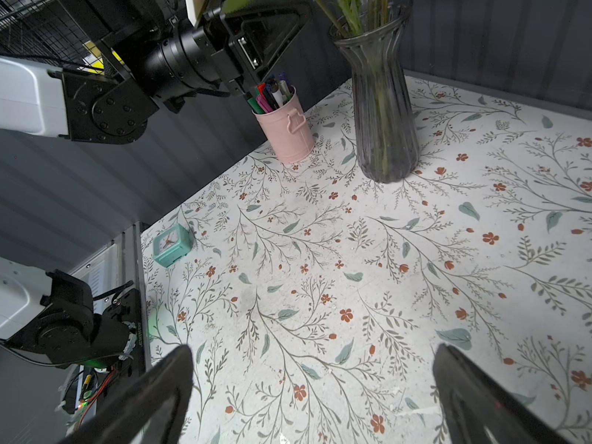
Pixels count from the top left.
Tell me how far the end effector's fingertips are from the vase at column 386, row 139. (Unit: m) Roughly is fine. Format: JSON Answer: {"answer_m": 0.32}
